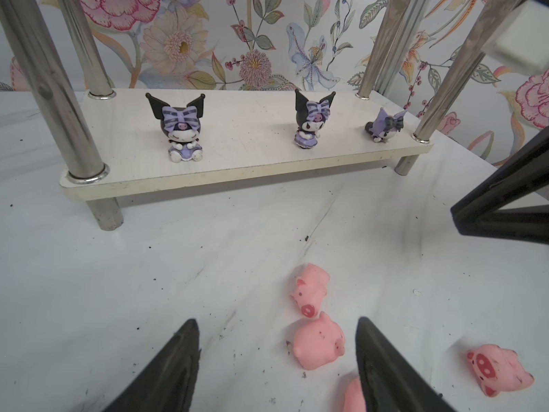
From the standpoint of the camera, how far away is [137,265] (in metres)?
0.231

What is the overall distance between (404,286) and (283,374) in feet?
0.544

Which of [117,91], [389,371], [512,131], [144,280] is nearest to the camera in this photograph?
[389,371]

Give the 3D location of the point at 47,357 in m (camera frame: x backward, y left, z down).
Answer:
(-0.174, 0.165, 0.103)

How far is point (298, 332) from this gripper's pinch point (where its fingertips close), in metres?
0.114

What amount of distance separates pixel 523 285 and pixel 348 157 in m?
0.271

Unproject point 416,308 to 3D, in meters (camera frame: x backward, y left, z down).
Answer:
(-0.249, -0.153, 0.103)

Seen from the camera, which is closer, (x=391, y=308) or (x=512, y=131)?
(x=391, y=308)

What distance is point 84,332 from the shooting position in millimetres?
188

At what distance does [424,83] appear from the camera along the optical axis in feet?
2.252

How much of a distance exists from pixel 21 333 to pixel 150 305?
8.7 centimetres

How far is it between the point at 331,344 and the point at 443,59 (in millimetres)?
786

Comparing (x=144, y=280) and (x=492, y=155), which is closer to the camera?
(x=144, y=280)

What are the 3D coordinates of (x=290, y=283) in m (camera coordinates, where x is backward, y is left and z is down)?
(-0.245, -0.018, 0.076)

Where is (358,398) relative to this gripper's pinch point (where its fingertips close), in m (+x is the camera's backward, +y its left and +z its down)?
(-0.082, -0.063, 0.087)

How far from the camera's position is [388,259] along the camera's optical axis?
0.287 m

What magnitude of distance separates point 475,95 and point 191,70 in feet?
2.355

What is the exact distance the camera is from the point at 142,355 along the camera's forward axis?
0.605ft

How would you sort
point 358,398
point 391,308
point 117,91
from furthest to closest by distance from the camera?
point 117,91
point 391,308
point 358,398

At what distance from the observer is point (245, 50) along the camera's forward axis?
1.846 ft

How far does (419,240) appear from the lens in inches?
12.53

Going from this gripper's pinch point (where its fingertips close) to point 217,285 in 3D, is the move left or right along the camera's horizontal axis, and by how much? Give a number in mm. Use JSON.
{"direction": "left", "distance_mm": 57}

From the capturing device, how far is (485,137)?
0.582 meters

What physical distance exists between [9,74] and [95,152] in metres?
0.424

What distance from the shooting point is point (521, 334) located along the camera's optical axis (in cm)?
24.9

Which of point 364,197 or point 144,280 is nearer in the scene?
point 144,280

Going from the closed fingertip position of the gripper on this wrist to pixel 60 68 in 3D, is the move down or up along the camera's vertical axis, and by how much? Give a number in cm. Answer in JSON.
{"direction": "up", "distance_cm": 13.7}
